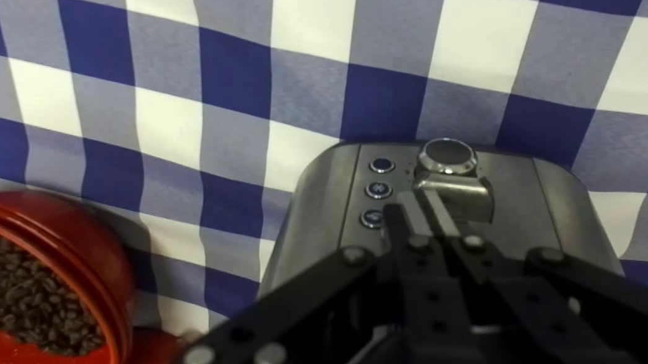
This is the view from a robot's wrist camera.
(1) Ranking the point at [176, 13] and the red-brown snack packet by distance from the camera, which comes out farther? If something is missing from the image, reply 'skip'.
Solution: skip
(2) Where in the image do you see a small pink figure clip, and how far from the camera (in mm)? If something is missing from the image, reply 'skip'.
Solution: skip
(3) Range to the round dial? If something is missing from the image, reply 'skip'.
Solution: 183 millimeters
